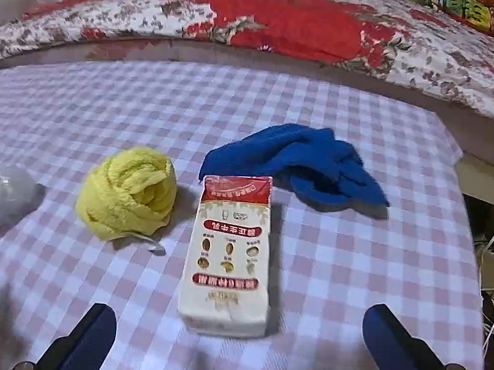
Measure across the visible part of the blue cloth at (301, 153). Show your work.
Physical size: about 5.3 cm
Edge pixels: (293, 191), (308, 127)
Size in pixels = sqrt((308 - 293)^2 + (191 - 127)^2) = 66 px
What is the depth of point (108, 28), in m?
0.43
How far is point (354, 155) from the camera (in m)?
0.23
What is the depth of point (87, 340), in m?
0.08
